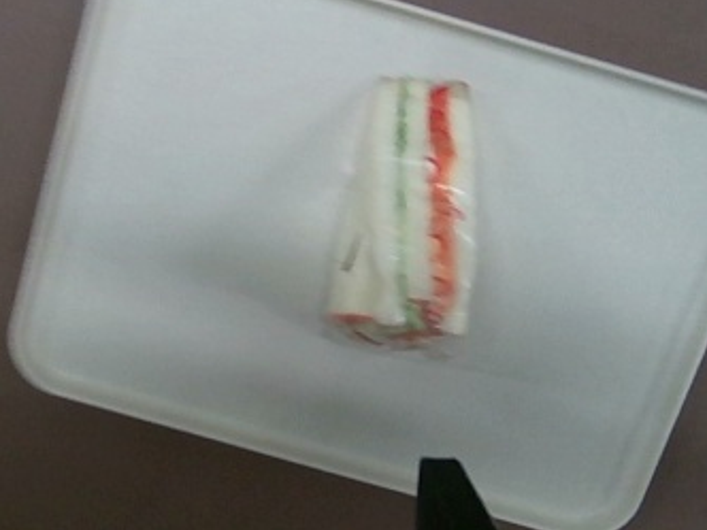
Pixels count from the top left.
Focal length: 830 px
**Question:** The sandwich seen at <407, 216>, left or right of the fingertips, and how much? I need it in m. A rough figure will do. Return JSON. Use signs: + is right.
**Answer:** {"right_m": 0.10}

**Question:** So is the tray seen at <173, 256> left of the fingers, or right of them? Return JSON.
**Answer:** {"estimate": "left"}

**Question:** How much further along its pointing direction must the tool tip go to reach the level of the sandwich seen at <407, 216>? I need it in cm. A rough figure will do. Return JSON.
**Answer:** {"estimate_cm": 27}

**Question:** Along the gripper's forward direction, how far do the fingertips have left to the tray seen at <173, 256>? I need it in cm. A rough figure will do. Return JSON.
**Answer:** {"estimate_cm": 30}

